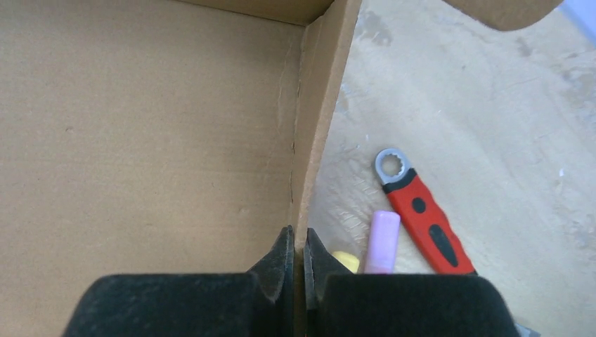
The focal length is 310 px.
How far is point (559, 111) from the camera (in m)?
0.316
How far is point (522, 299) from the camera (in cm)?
28.2
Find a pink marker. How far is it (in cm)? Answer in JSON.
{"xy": [379, 265], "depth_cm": 24.8}
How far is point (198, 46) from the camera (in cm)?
16.5
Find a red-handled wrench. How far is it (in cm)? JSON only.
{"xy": [425, 220], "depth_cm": 26.0}
